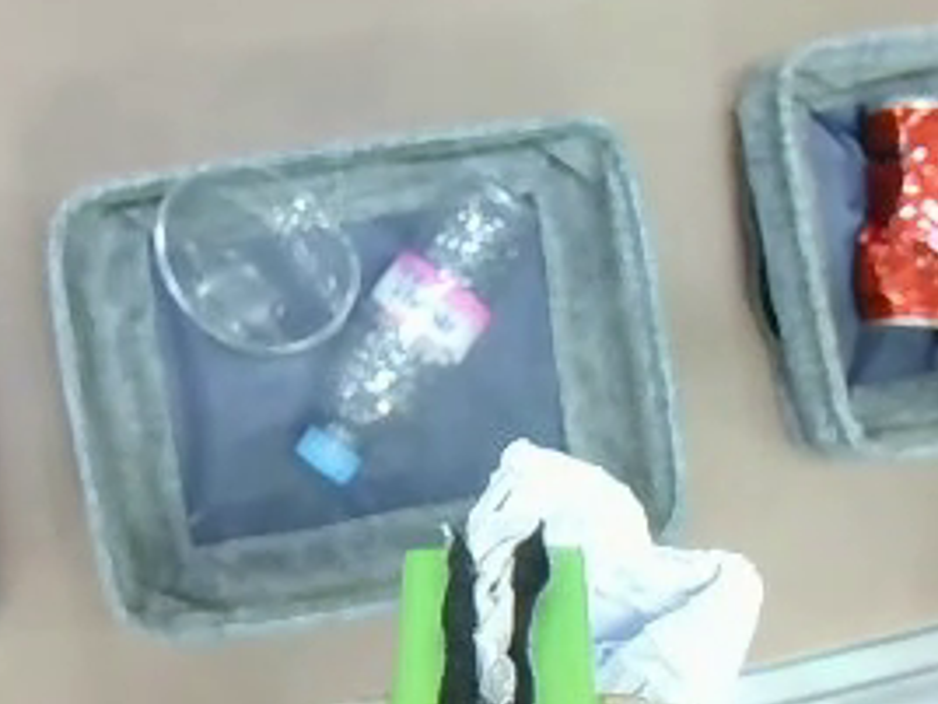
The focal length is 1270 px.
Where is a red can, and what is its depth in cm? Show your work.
Pixel: (915, 267)
Endpoints: (915, 99), (915, 327)
Apparent span = 327 - 99 = 228 px
Physical span ~ 12.3 cm
Distance from the camera = focal length * physical span / apparent span = 1270 * 12.3 / 228 = 68.5 cm
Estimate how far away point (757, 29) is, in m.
0.696
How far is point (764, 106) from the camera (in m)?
0.645
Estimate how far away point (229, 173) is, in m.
0.590
